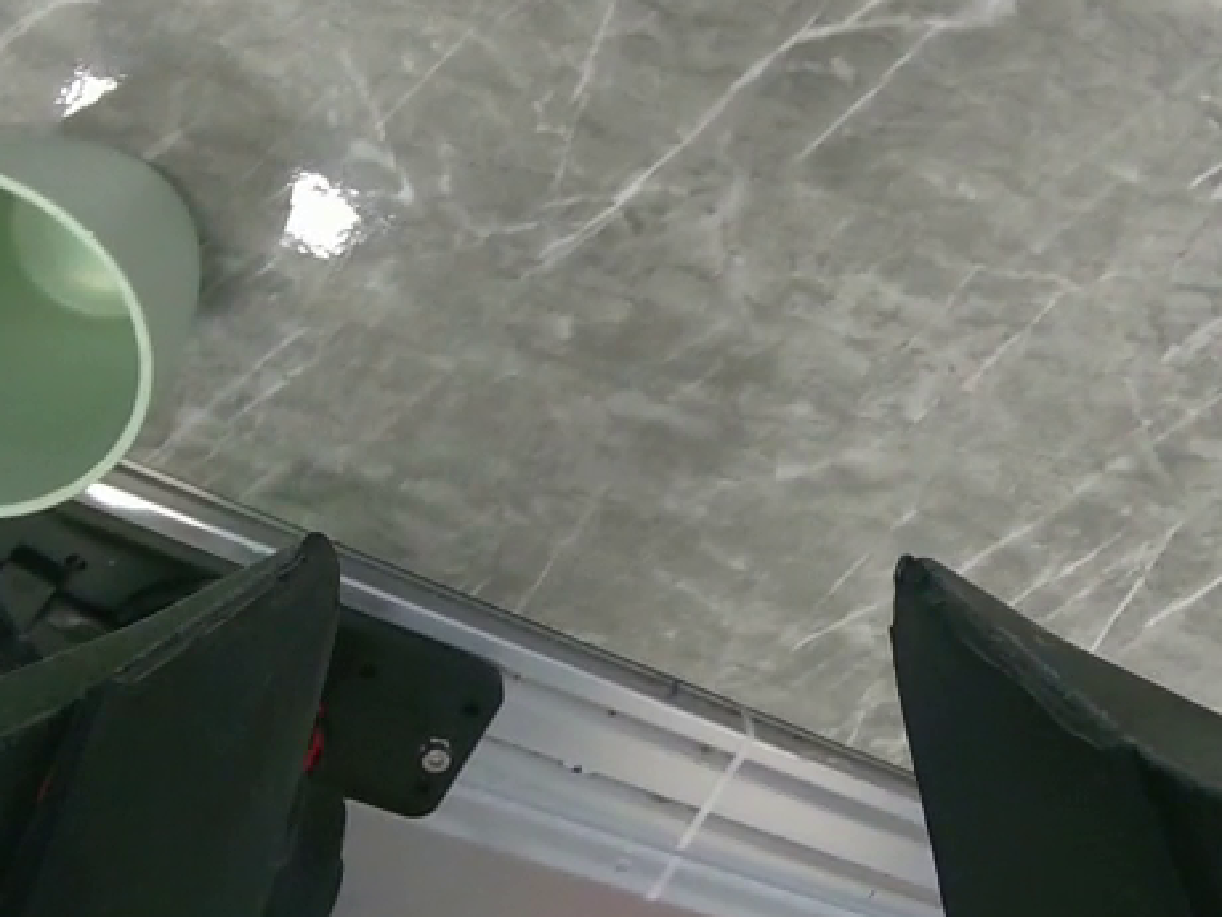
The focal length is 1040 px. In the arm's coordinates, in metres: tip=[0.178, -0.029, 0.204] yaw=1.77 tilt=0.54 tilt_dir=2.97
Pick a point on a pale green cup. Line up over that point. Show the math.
Pale green cup: at (1, 283)
Where the gripper would land: (513, 276)
Error right in the picture ≈ -0.143 m
Error up in the picture ≈ 0.008 m
Picture right, in the arm's axes = (cos(yaw), sin(yaw)) = (cos(1.77), sin(1.77)) = (-0.198, 0.980)
Picture up, in the arm's axes = (-sin(yaw), cos(yaw)) = (-0.980, -0.198)
Move = error right × picture right + error up × picture up = -0.143 × (-0.198, 0.980) + 0.008 × (-0.980, -0.198) = (0.020, -0.142) m
Target = tip + move = (0.178, -0.029) + (0.020, -0.142) = (0.198, -0.171) m
Distance to move = √(0.020² + (-0.142)²) = 0.143 m
Lined up already (within 0.02 m)? 0.143 ≥ 0.02, so no
